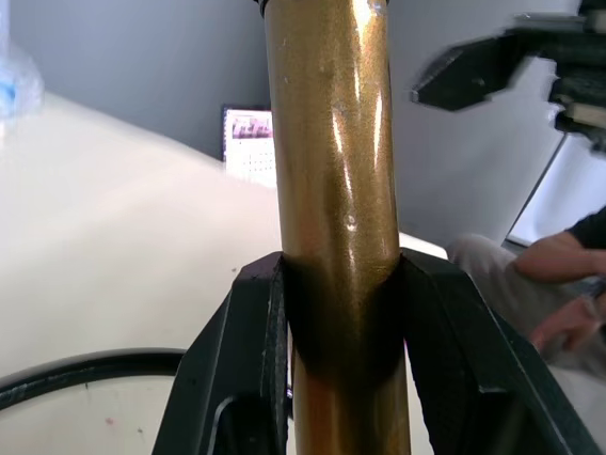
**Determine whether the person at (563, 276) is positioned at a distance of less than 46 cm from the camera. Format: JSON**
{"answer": false}

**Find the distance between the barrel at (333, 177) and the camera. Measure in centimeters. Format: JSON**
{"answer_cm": 8.3}

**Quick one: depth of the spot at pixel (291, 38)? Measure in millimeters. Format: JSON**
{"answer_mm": 85}

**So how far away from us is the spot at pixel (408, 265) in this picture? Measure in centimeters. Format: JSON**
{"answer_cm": 8.6}

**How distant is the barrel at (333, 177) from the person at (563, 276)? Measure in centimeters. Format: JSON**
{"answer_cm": 100.8}

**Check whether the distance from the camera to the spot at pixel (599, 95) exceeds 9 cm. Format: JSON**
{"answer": true}

